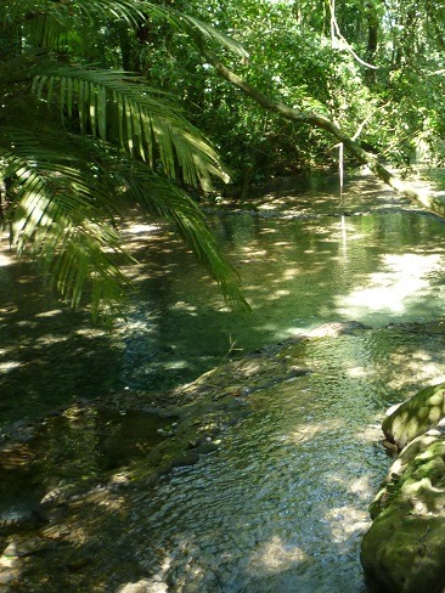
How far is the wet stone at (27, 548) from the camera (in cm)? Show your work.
Edge pixels: (2, 552), (48, 543)
Actual span ≈ 27.1 cm
Span in the image = sqrt((48 - 2)^2 + (552 - 543)^2) = 47 px
Focal length ≈ 670 px
Distance from the camera = focal length * actual span / span in the image = 670 * 27.1 / 47 = 386.3 cm
